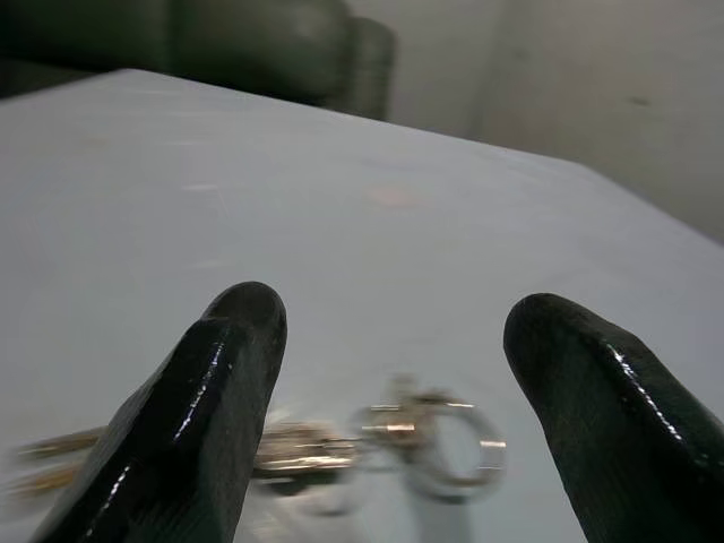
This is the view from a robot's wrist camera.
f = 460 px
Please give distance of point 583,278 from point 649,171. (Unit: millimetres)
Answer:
601
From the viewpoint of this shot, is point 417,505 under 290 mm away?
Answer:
Yes
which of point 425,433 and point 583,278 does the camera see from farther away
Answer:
point 583,278
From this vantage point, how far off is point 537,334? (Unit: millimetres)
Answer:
89
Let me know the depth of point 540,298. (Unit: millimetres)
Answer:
93
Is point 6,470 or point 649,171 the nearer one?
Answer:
point 6,470
